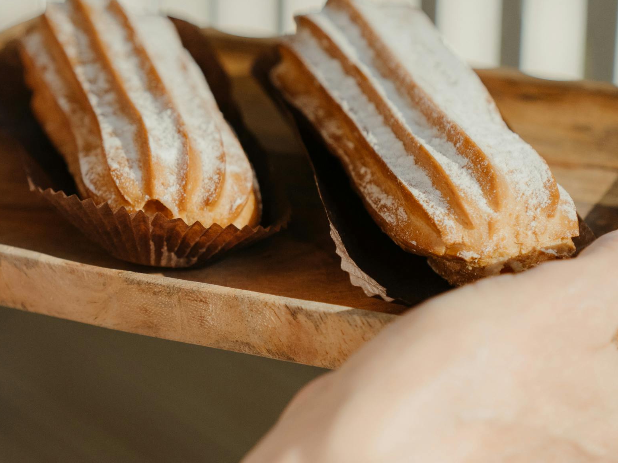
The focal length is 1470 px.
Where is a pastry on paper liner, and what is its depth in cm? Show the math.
Position in the image: (424, 142)
Opposite edges: (304, 17), (537, 262)
Span in the image = √((537 - 304)² + (262 - 17)²) = 338 px
True span ≈ 10.5 cm
Distance = focal length · true span / span in the image = 1470 · 10.5 / 338 = 45.7 cm
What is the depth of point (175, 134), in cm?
46.9
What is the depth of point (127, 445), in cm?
53.2
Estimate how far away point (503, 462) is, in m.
0.36
